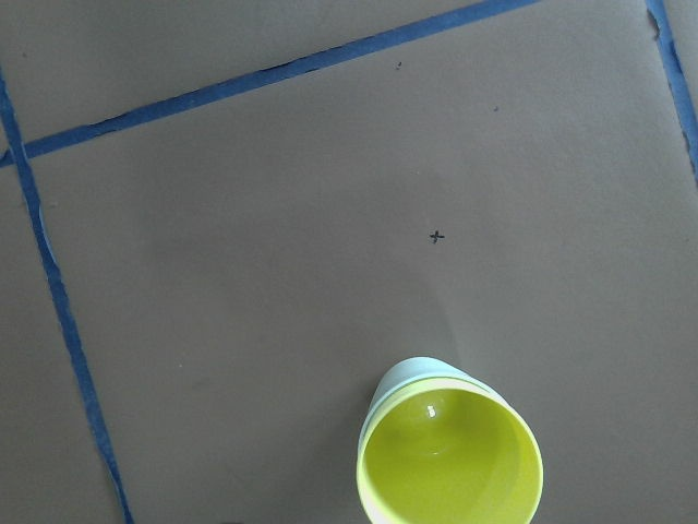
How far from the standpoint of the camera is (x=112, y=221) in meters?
0.311

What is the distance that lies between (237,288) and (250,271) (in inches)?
0.53

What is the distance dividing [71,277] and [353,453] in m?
0.206

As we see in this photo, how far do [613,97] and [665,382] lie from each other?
17.6 centimetres

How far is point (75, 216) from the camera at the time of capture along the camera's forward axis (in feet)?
1.023

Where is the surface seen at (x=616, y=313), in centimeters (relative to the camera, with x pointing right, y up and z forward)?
(16.2, -3.3, 30.7)

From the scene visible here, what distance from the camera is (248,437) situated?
314 mm

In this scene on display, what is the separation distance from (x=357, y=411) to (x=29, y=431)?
207mm

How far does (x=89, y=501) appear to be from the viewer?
1.041 feet

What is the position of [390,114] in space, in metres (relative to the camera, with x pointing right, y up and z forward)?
(0.025, 0.089, 0.306)

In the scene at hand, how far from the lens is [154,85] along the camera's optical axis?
0.309 metres

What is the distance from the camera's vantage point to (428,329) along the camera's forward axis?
0.310 metres

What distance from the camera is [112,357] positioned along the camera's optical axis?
31.4 cm

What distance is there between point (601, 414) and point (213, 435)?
24.0 cm

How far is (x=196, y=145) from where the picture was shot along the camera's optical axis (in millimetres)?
309

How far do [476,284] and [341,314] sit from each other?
8.4 centimetres

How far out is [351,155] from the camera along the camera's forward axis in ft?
1.009

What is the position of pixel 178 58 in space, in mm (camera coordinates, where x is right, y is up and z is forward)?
(-105, 123, 308)
